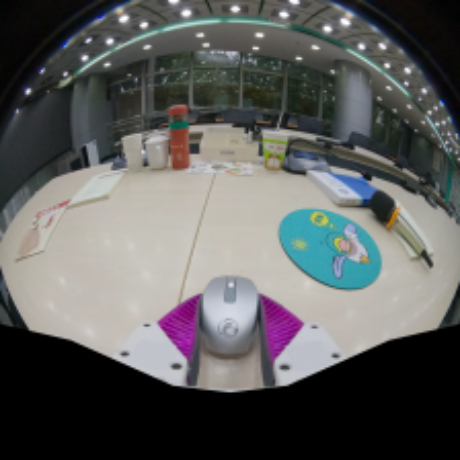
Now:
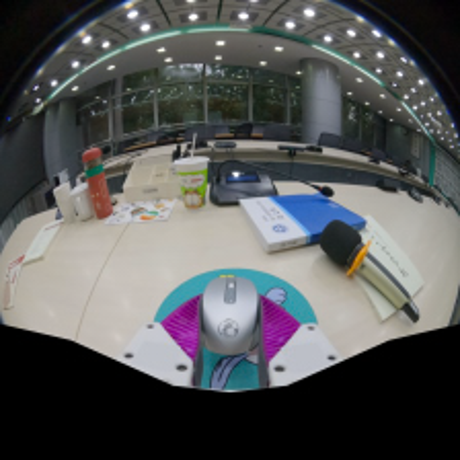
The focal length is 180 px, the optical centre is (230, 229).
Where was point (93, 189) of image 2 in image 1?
[177, 141]
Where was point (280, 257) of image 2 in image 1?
[346, 209]
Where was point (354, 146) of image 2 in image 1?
[380, 149]
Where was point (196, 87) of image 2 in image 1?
[228, 73]
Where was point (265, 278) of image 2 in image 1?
[342, 217]
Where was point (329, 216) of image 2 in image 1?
[372, 190]
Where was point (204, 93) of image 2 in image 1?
[239, 80]
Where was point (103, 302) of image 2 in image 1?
[220, 224]
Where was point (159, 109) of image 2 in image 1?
[193, 91]
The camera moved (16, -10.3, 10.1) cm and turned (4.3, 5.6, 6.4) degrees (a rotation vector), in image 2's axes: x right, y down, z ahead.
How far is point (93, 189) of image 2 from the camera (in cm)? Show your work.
In image 1: (177, 141)
Lens distortion: too large to triangulate
Estimated depth ≈ 41.2 cm
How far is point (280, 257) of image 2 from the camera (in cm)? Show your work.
In image 1: (346, 209)
Lens distortion: too large to triangulate
Estimated depth ≈ 32.1 cm
